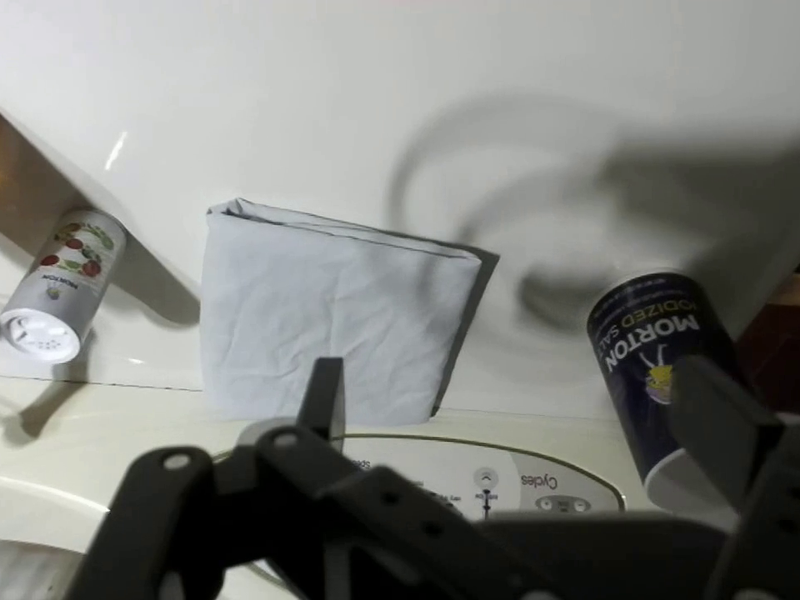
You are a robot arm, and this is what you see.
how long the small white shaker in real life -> It measures roughly 9.4 centimeters.
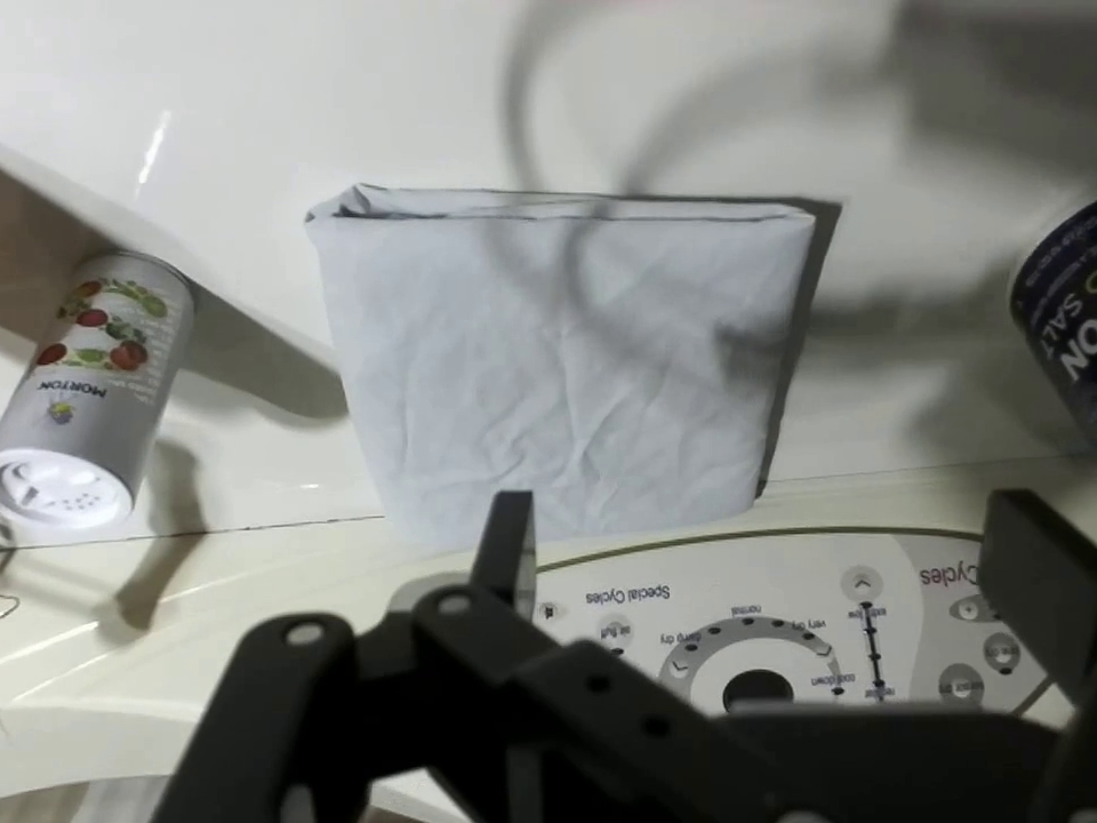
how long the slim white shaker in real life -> It measures roughly 9.8 centimeters.
